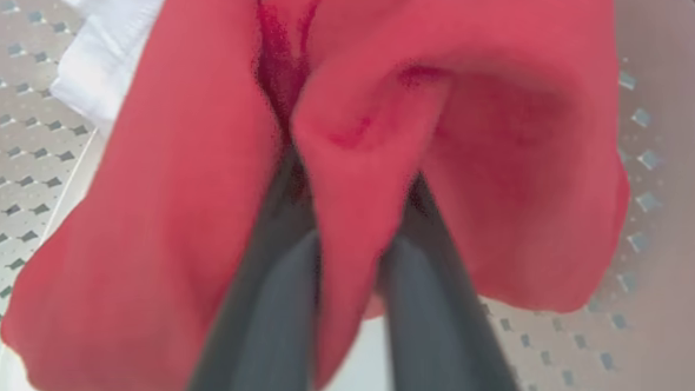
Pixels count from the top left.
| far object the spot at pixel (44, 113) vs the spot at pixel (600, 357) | The spot at pixel (44, 113) |
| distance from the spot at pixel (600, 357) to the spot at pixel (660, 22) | 9.4 centimeters |
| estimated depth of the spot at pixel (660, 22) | 13.1 centimeters |
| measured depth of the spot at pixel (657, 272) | 15.2 centimeters |
